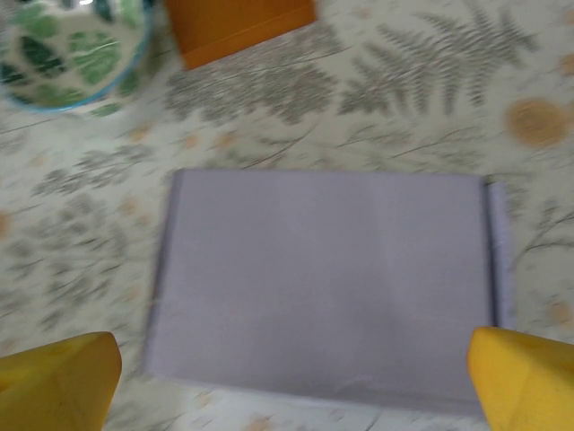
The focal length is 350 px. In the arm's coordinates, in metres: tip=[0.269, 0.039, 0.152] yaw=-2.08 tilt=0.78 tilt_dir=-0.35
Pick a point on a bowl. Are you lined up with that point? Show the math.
Bowl: pixel (66, 54)
Spot straight below the gripper: (323, 341)
Error right in the image ≈ -0.209 m
Error up in the image ≈ 0.235 m
Image right, in the arm's axes = (cos(yaw), sin(yaw)) = (cos(-2.08), sin(-2.08)) = (-0.487, -0.873)
Image up, in the arm's axes = (-sin(yaw), cos(yaw)) = (0.873, -0.487)
Move = error right * image right + error up * image up = -0.209 * (-0.487, -0.873) + 0.235 * (0.873, -0.487) = (0.307, 0.068) m
New position = tip + move = (0.269, 0.039) + (0.307, 0.068) = (0.576, 0.107) m
Distance to move = sqrt(0.307^2 + 0.068^2) = 0.314 m
Lined up (within 0.02 m)? 0.314 >= 0.02, so no
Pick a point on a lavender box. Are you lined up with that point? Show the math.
Lavender box: pixel (327, 278)
Spot straight below the gripper: (323, 341)
Error right in the image ≈ 0.004 m
Error up in the image ≈ 0.034 m
Image right, in the arm's axes = (cos(yaw), sin(yaw)) = (cos(-2.08), sin(-2.08)) = (-0.487, -0.873)
Image up, in the arm's axes = (-sin(yaw), cos(yaw)) = (0.873, -0.487)
Move = error right * image right + error up * image up = 0.004 * (-0.487, -0.873) + 0.034 * (0.873, -0.487) = (0.028, -0.020) m
New position = tip + move = (0.269, 0.039) + (0.028, -0.020) = (0.297, 0.019) m
Distance to move = sqrt(0.028^2 + (-0.020)^2) = 0.034 m
Lined up (within 0.02 m)? 0.034 >= 0.02, so no
